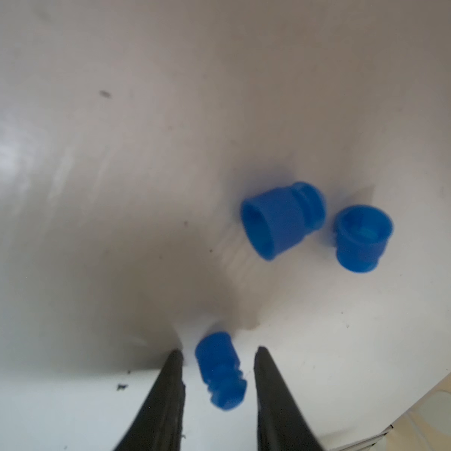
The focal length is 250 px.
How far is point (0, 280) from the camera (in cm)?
5.9
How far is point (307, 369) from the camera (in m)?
0.157
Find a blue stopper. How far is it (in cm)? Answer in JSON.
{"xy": [228, 373], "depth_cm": 8.5}
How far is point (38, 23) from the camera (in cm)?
4.1
